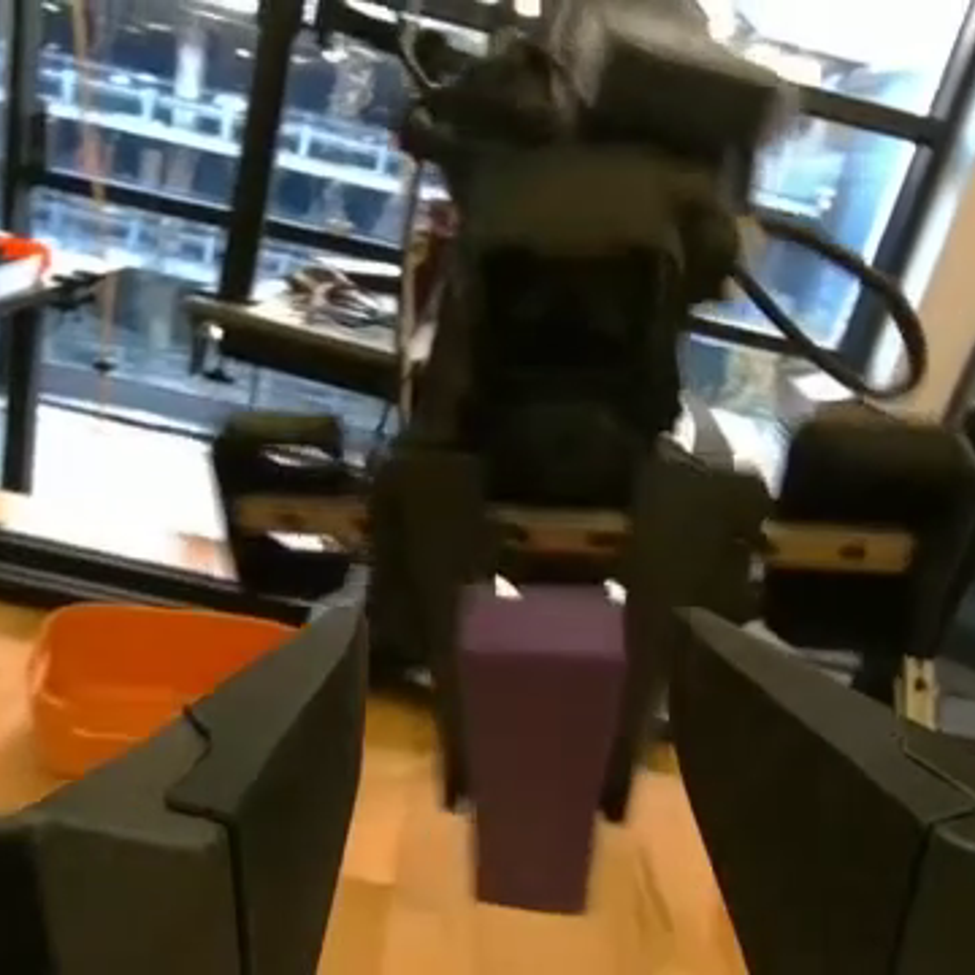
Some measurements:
vertical aim offset for the purple block @ x=543, y=662, gripper frame: down: 0.7 in
end effector approach offset of the purple block @ x=543, y=662: 1.1 in
sideways alignment to the purple block @ x=543, y=662: right: 0.3 in
